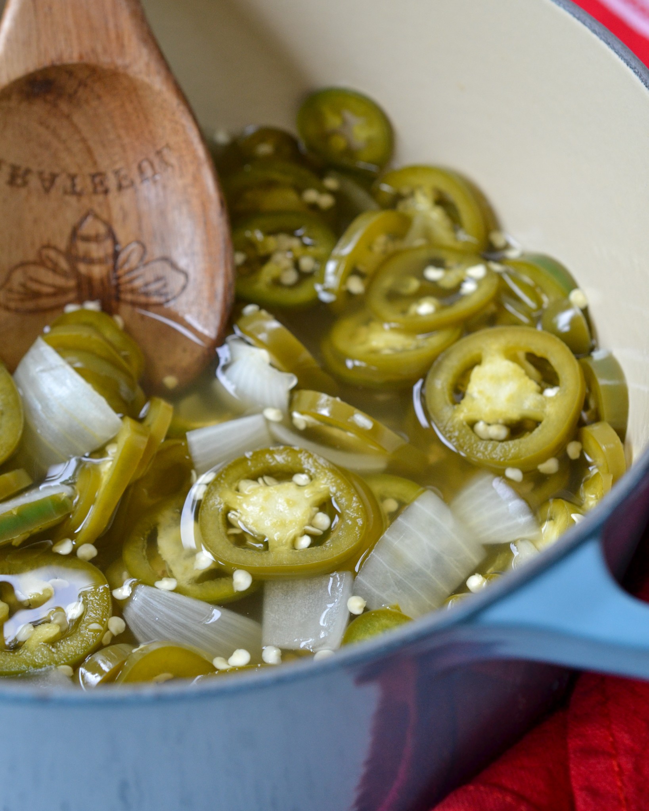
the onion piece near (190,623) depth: 0.206 metres
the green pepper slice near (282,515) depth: 0.216 metres
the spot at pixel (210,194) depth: 0.250 metres
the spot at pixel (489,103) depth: 0.249 metres
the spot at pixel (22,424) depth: 0.223 metres
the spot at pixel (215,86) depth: 0.275 metres
